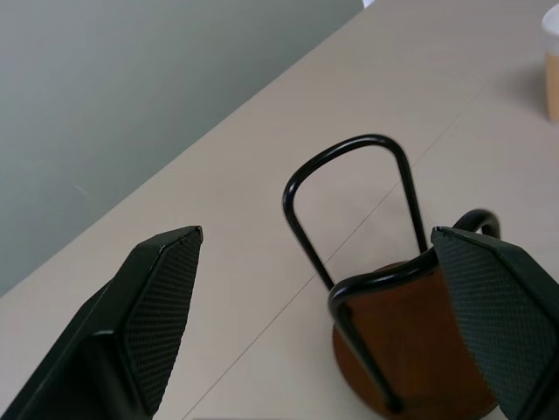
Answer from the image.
1. Which one's further back, pixel (457, 129) or the holder at pixel (406, 351)? Answer in a sentence.
The farther one is pixel (457, 129).
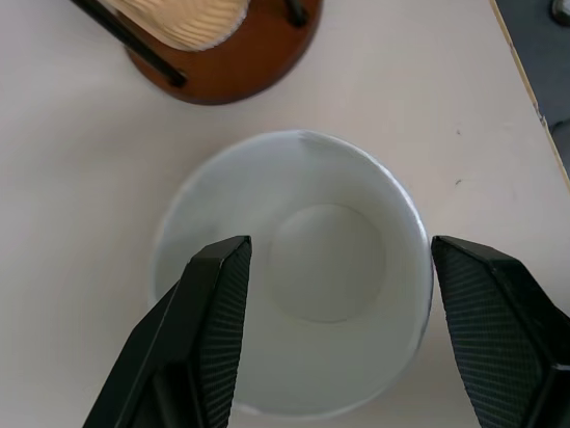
2. Which one's further back, pixel (314, 225) or pixel (337, 144)? Answer in a sentence.
The farther one is pixel (314, 225).
